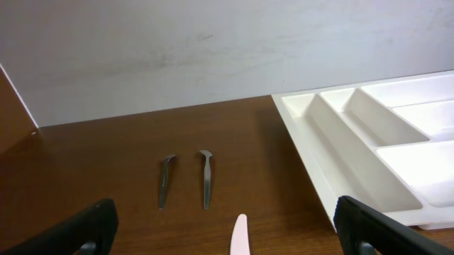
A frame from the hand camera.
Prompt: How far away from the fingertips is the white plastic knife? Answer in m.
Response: about 0.197 metres

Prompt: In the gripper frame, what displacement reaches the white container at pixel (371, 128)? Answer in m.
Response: 0.258 metres to the right, 0.109 metres down and 0.299 metres forward

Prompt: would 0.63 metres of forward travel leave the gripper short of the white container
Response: no

